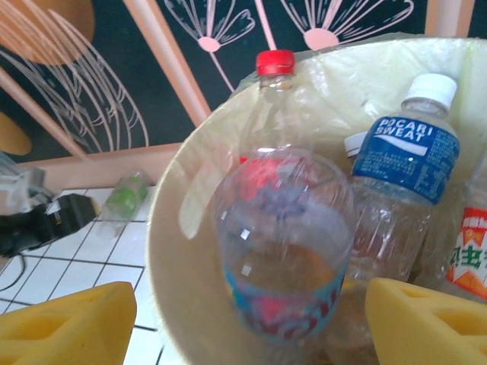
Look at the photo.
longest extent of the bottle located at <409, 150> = 0.160 metres
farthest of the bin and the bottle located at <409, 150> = The bin
